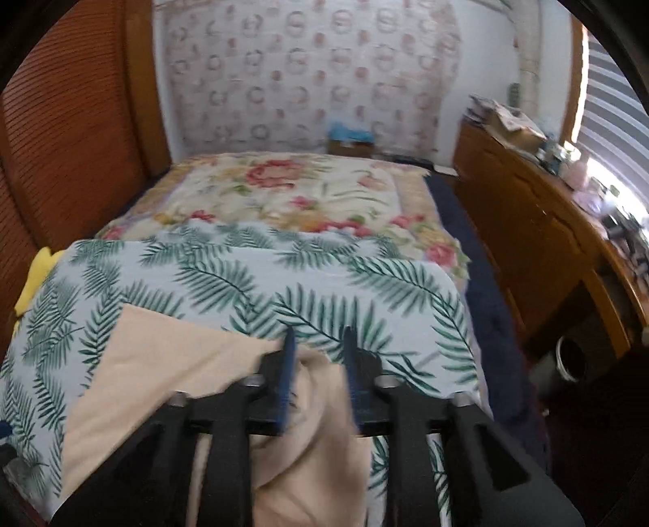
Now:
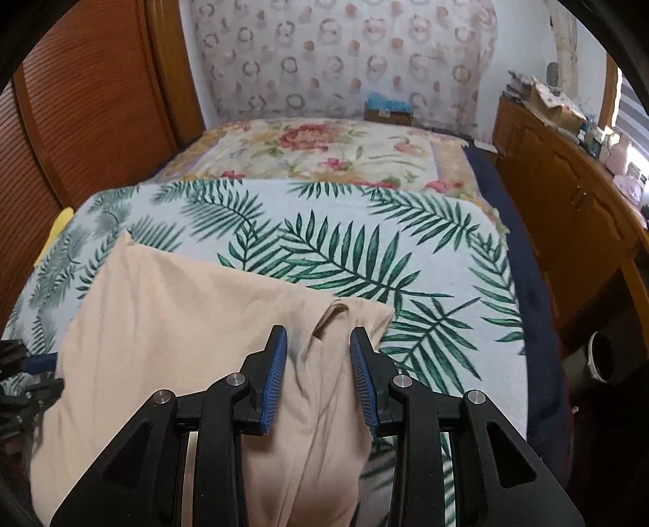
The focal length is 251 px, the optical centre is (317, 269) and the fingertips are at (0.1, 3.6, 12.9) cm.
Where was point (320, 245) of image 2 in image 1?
[310, 318]
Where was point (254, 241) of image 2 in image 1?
[252, 314]
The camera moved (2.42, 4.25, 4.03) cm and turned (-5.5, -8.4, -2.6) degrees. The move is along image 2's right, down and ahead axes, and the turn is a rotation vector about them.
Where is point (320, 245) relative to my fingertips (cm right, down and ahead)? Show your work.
In image 1: (310, 318)
Lens distortion: small
Without the rotation = (310, 318) rotated by (5.5, 8.4, 2.6) degrees = (345, 294)
Parallax in y = 294 − 245 = 49 px
Pixels from centre = 294 − 269 = 25 px
Depth = (focal length × move down − pixels from centre × move ahead) / parallax = (251 × 4.25 − 25 × 4.03) / 49 = (1066.75 − 100.75) / 49 = 966 / 49 = 19.7 cm
Right of the camera = (x − centre x) × depth / focal length = (320 − 317) × 19.7 / 251 = 0.2 cm
Down from the camera = (y − centre y) × depth / focal length = (245 − 269) × 19.7 / 251 = -1.9 cm
Offset = (right, down, depth) − fingertips = (0.2, -1.9, 19.7) − (0.1, 3.6, 12.9) = (0.1, -5.5, 6.8) cm
If I closed now, would that point be between the fingertips? no
